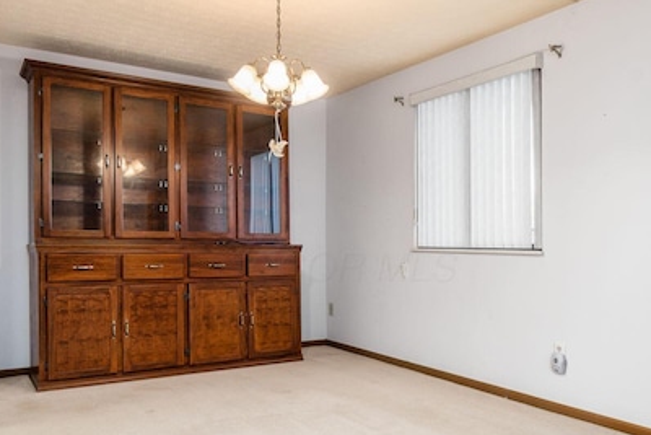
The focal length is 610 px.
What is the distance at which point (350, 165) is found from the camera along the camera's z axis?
18.6 ft

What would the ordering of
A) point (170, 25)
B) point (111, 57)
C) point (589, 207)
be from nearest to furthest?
1. point (589, 207)
2. point (170, 25)
3. point (111, 57)

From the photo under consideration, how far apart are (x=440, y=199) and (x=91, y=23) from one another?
2.64 m

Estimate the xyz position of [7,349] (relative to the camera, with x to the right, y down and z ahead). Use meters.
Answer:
(-2.35, 0.98, 4.53)

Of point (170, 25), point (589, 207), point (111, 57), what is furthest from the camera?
point (111, 57)

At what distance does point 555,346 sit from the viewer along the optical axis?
3.53m

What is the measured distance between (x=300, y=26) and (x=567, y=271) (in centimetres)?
229

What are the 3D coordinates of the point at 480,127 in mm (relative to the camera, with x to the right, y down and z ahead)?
(1072, -610, 4190)

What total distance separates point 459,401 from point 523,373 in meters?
0.44

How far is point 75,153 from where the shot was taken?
4498mm

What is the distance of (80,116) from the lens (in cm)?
450

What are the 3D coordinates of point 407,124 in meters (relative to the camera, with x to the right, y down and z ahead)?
(0.66, -0.74, 4.92)

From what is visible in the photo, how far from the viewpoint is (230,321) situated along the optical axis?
187 inches

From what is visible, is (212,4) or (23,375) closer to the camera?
(212,4)

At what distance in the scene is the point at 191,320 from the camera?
4585 millimetres

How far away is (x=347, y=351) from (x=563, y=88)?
3.06 meters

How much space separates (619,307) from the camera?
319 cm

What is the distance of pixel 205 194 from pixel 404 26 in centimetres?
204

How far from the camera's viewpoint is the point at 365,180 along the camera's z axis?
17.8 feet

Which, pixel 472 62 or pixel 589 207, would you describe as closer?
pixel 589 207

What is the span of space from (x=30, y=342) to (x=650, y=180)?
14.2 feet

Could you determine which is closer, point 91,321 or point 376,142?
point 91,321

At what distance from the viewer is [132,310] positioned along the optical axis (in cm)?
438
